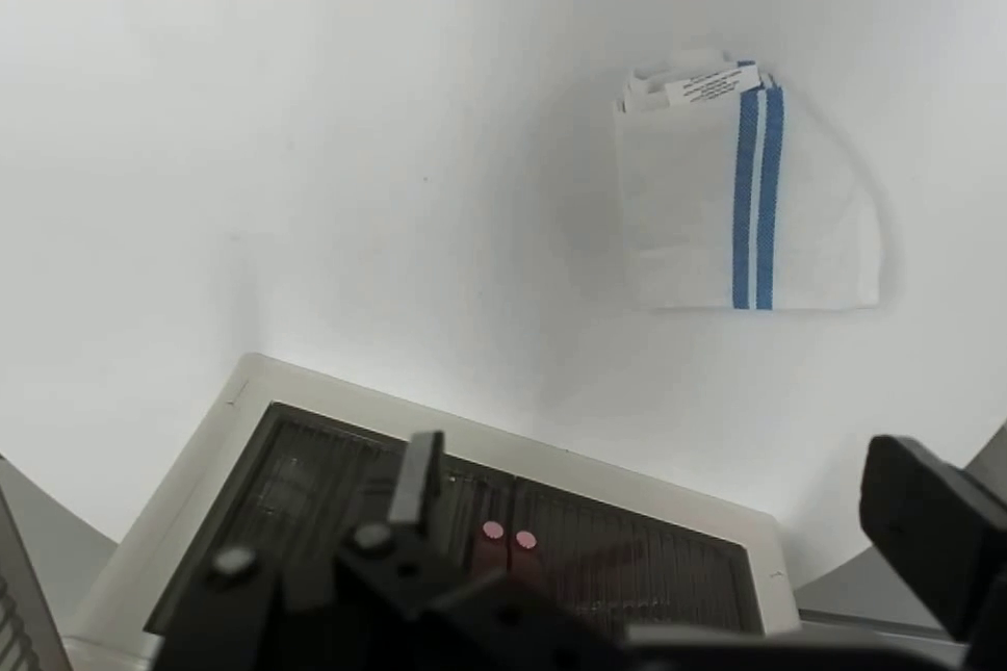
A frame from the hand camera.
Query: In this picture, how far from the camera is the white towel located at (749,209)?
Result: Around 19.5 inches
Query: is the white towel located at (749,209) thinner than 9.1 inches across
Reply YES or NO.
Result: YES
